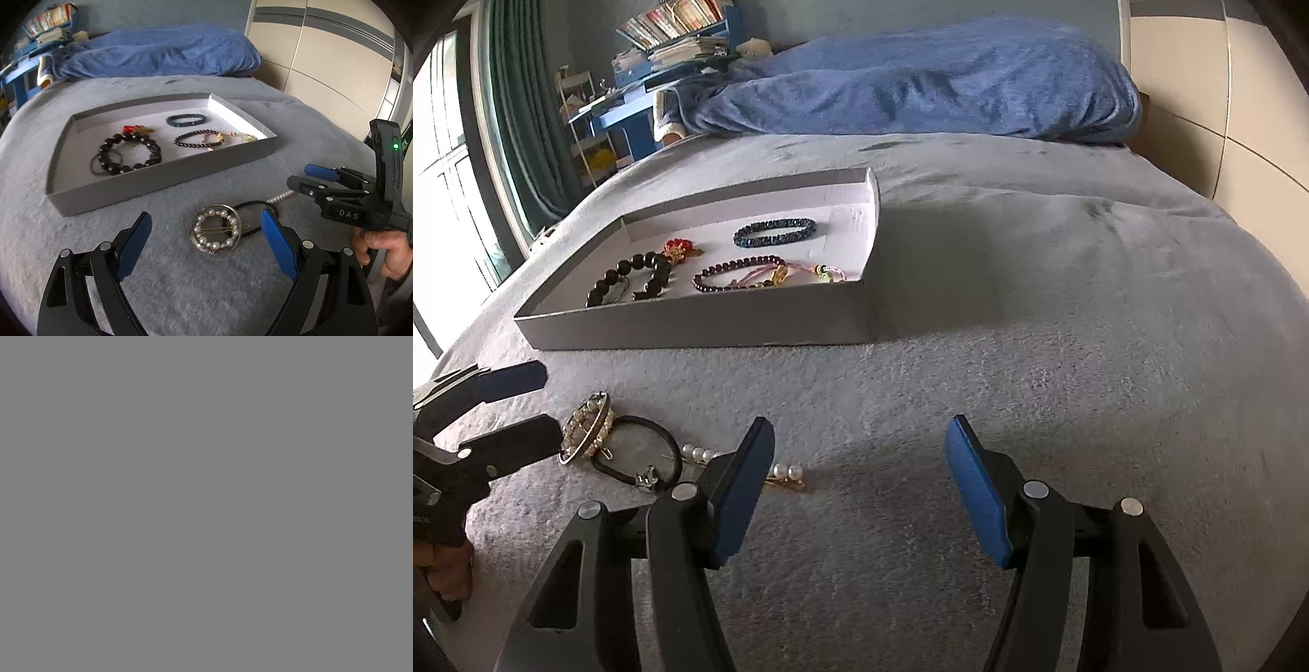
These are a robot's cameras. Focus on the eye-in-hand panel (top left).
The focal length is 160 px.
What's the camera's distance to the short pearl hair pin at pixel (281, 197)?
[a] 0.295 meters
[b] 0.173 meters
b
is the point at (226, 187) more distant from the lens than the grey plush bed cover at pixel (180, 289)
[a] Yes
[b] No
a
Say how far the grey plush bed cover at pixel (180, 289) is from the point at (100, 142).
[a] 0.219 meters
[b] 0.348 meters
a
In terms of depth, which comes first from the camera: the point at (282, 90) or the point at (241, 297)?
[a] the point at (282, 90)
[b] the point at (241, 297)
b
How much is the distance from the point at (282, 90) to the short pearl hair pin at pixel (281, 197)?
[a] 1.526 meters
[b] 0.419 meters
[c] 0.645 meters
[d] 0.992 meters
a
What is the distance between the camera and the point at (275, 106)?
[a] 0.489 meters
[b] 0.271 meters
a
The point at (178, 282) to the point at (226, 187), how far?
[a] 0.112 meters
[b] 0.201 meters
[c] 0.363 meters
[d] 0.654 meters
a
